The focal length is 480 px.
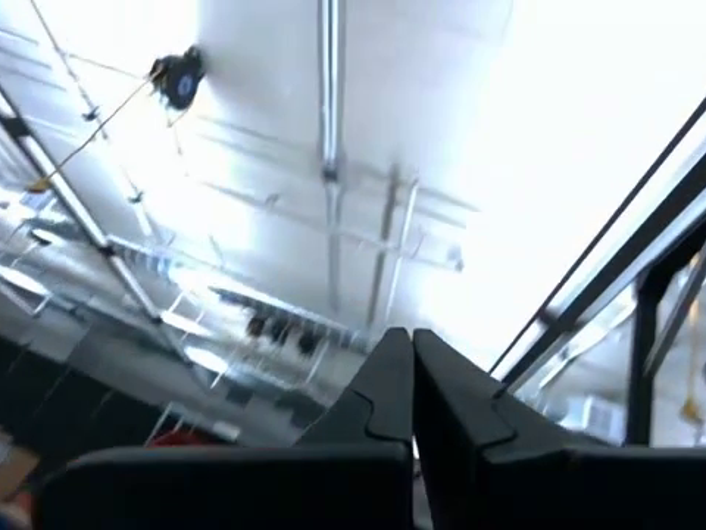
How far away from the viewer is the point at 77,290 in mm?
3323

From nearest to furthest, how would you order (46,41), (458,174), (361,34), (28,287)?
(361,34) < (458,174) < (46,41) < (28,287)

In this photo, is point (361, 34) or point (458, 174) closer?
point (361, 34)

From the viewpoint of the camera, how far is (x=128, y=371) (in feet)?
12.242

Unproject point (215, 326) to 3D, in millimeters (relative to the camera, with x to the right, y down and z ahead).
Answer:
(-812, 363, 2860)

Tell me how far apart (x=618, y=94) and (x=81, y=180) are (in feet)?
6.614

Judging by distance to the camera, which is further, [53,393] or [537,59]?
[53,393]

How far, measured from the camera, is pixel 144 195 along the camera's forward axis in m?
1.972

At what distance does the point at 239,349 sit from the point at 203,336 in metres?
0.235

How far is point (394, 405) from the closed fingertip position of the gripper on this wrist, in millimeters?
41

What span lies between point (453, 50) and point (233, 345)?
242.5 centimetres

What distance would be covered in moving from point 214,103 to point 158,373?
116.18 inches

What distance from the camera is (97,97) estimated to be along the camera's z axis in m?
1.579

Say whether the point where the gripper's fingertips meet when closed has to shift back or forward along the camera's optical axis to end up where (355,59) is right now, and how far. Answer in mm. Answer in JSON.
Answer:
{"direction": "forward", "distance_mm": 1024}

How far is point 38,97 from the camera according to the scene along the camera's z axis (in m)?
1.685

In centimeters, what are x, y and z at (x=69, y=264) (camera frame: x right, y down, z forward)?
(-175.0, -0.3, 301.6)

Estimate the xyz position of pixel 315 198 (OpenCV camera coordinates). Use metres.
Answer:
(-0.125, -0.225, 1.619)

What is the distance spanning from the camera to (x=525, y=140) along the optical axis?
3.760 feet

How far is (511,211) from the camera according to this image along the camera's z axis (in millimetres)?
1358

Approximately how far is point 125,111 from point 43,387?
8.727 feet

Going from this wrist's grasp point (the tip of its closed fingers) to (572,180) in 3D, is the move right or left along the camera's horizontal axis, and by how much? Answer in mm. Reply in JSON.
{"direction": "right", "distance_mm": 551}

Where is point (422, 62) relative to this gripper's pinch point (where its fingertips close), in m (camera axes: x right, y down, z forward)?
(0.144, -0.479, 0.969)

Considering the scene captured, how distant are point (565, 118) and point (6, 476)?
3084 mm

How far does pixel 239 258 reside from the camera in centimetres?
215.7

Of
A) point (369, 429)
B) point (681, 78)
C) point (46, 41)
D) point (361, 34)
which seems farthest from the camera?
point (46, 41)

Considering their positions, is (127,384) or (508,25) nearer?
(508,25)

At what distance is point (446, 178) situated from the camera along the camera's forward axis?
134.3 centimetres
